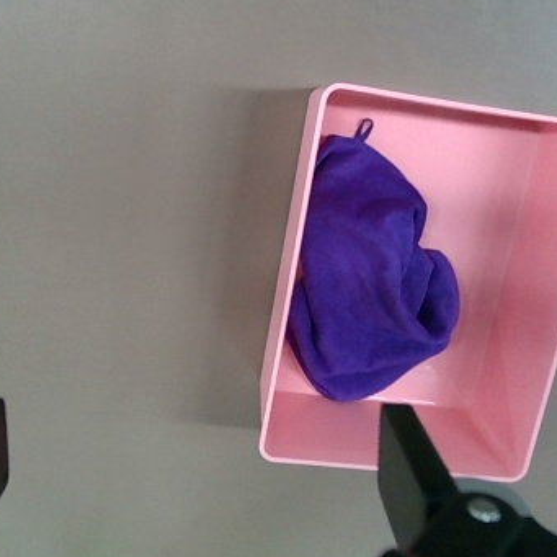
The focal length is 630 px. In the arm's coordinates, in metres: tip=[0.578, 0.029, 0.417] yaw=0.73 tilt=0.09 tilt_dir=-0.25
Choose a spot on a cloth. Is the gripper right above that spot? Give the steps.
Cloth: pixel (363, 281)
Where the gripper would land: (200, 163)
Gap right in the picture: about 0.145 m
Gap up in the picture: about -0.107 m
Picture right, in the arm's axes = (cos(yaw), sin(yaw)) = (cos(0.73), sin(0.73)) = (0.745, 0.667)
Picture up, in the arm's axes = (-sin(yaw), cos(yaw)) = (-0.667, 0.745)
Move = gap right * picture right + gap up * picture up = 0.145 * (0.745, 0.667) + (-0.107) * (-0.667, 0.745) = (0.179, 0.017) m
New position = tip + move = (0.578, 0.029) + (0.179, 0.017) = (0.757, 0.046) m
Distance to move = sqrt(0.179^2 + 0.017^2) = 0.180 m
Lined up (within 0.02 m)? 0.180 >= 0.02, so no
